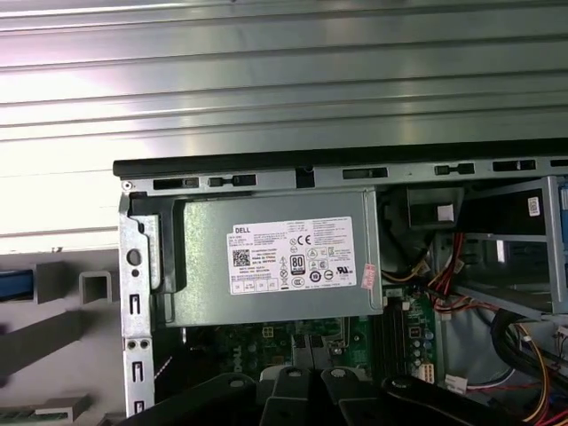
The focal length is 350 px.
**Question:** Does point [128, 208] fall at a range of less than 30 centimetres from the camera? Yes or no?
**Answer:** yes

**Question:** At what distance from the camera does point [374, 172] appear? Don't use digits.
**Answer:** twenty-one centimetres

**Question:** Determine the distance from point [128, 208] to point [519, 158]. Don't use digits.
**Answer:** twenty-four centimetres

